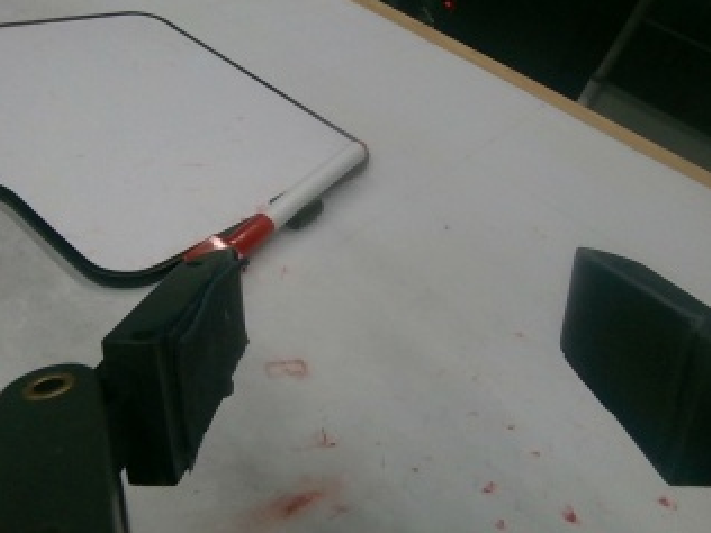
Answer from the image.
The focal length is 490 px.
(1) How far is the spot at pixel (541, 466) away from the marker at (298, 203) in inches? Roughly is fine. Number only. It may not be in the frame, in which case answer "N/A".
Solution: 6
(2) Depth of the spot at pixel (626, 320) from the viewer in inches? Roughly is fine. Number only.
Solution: 3
